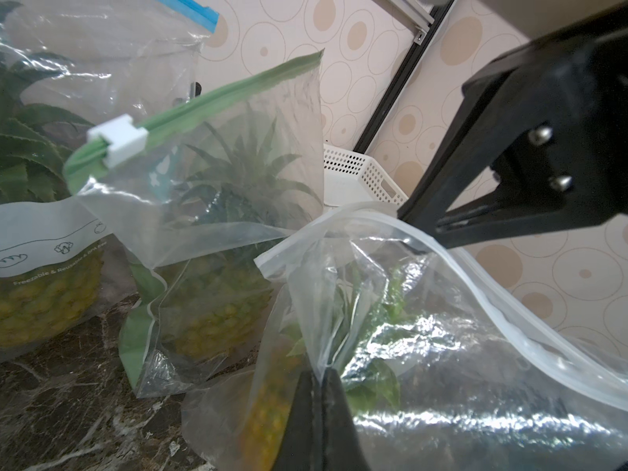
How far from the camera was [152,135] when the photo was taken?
0.091 metres

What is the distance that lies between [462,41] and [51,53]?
2.814ft

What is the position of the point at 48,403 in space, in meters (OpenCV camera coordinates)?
(-0.229, 0.136, 0.230)

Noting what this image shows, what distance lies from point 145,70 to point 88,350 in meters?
0.256

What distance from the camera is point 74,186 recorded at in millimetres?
76

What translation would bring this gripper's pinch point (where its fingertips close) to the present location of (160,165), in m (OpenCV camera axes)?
(-0.056, -0.074, 0.000)

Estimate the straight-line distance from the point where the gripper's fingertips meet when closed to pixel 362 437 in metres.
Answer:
0.025

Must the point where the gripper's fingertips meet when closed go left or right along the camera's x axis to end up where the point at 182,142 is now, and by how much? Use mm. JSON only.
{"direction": "left", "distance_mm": 53}

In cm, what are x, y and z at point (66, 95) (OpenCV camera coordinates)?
(-14.0, -7.4, 15.0)

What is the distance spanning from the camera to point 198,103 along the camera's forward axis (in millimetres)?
109

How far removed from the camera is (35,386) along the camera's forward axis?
9.20 inches

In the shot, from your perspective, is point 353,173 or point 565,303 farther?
point 353,173

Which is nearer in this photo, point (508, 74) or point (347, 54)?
point (508, 74)

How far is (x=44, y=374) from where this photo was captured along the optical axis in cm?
24.1

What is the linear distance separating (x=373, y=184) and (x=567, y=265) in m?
0.494

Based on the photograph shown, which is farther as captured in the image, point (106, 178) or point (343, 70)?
point (343, 70)

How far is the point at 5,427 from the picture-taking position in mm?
211

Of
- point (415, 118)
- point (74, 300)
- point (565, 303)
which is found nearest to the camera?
point (74, 300)

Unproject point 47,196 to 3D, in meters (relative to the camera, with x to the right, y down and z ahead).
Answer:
(-0.165, -0.023, 0.165)

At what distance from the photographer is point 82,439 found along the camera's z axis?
0.737 ft

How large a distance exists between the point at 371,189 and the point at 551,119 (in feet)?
2.426

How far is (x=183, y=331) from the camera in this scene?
0.800 feet

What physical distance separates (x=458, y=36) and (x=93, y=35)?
33.22 inches

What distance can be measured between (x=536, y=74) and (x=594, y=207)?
5.5cm

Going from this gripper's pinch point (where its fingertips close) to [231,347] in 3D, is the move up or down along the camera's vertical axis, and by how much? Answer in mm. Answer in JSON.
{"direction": "down", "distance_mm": 61}

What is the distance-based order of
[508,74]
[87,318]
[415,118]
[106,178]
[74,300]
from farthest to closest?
1. [415,118]
2. [87,318]
3. [74,300]
4. [508,74]
5. [106,178]

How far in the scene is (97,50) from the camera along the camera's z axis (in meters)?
0.155
